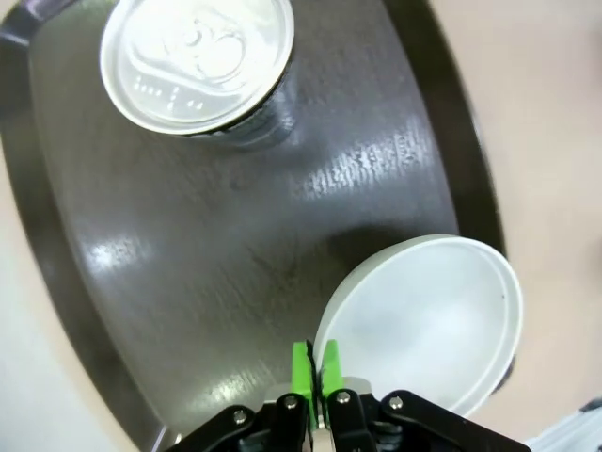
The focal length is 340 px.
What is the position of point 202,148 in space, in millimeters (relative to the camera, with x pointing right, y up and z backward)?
(-51, 48, -184)

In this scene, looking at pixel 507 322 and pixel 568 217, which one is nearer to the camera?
pixel 507 322

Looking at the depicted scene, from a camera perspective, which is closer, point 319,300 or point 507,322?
point 507,322

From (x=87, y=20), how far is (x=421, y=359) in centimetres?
28.2

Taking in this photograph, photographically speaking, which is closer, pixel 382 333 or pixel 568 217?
pixel 382 333

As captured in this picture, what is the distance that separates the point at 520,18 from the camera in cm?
17.5

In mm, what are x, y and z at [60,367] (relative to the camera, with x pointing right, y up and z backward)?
(-181, -104, -207)

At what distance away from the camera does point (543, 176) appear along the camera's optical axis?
8.14 inches

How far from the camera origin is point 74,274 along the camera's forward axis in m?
0.192

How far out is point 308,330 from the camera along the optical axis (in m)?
0.214

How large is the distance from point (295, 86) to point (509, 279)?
15.3 cm

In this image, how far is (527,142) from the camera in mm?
200

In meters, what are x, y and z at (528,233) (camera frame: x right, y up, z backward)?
(0.176, 0.000, -0.215)

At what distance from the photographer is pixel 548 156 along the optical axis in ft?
0.668

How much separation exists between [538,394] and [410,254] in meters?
0.272

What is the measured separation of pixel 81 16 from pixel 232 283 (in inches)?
7.98

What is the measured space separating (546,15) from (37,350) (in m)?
0.482

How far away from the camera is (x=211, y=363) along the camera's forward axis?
8.40 inches

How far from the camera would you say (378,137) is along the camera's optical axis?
190 millimetres

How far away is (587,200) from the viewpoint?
8.53 inches

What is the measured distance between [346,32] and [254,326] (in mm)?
188
